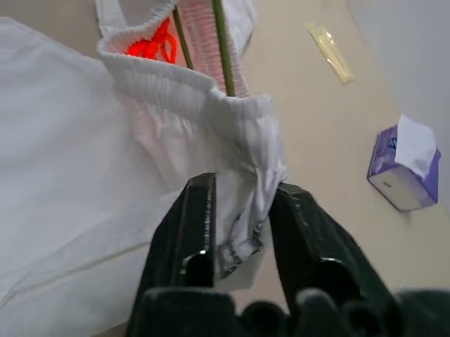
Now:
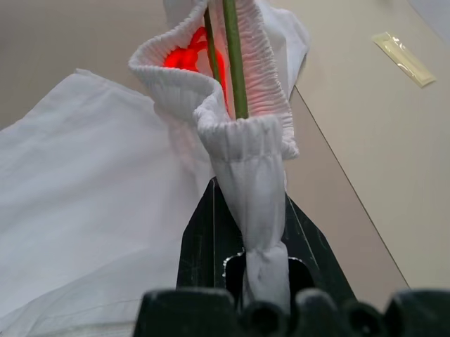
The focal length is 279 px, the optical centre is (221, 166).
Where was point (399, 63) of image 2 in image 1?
[328, 58]
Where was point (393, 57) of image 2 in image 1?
[324, 52]
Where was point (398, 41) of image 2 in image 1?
[330, 37]
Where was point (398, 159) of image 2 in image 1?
[316, 146]
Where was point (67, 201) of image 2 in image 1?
out of view
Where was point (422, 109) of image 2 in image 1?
[340, 104]
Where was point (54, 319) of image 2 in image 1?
out of view
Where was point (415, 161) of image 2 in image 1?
[328, 149]
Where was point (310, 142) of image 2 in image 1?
hidden
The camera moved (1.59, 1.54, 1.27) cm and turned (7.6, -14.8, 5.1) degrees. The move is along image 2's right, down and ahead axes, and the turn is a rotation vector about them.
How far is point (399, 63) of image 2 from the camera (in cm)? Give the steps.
Match in image 1: (328, 58)
Lens distortion: small
With the camera's turn undone = (328, 58) rotated by (-7.6, 14.8, -5.1) degrees = (404, 74)
Parallax in y = 74 - 63 = 11 px
Pixels from centre = 74 - 166 = -92 px
Depth = (focal length * move down - pixels from centre * move ahead) / parallax = (279 * 1.54 - (-92) * 1.27) / 11 = (429.66 - (-116.84)) / 11 = 546.5 / 11 = 49.7 cm
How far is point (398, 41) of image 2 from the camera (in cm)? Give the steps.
Match in image 1: (330, 37)
Lens distortion: small
With the camera's turn undone = (330, 37) rotated by (-7.6, 14.8, -5.1) degrees = (403, 52)
Parallax in y = 52 - 41 = 11 px
Pixels from centre = 52 - 166 = -114 px
Depth = (focal length * move down - pixels from centre * move ahead) / parallax = (279 * 1.54 - (-114) * 1.27) / 11 = (429.66 - (-144.78)) / 11 = 574.44 / 11 = 52.2 cm
